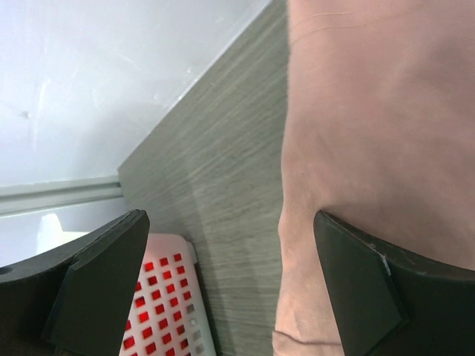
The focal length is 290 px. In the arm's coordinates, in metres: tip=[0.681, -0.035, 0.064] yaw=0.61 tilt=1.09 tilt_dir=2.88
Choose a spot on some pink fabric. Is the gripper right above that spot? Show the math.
Pink fabric: at (378, 153)
Spot straight below the gripper: (282, 205)
Offset right in the picture: about 0.057 m
Offset up in the picture: about 0.032 m
Picture right, in the arm's axes = (cos(yaw), sin(yaw)) = (cos(0.61), sin(0.61)) = (0.820, 0.573)
Picture up, in the arm's axes = (-sin(yaw), cos(yaw)) = (-0.573, 0.820)
Move = offset right * picture right + offset up * picture up = 0.057 * (0.820, 0.573) + 0.032 * (-0.573, 0.820) = (0.028, 0.059) m
New position = tip + move = (0.681, -0.035) + (0.028, 0.059) = (0.709, 0.024) m
Distance to move = sqrt(0.028^2 + 0.059^2) = 0.065 m
Lined up (within 0.02 m)? 0.065 >= 0.02, so no
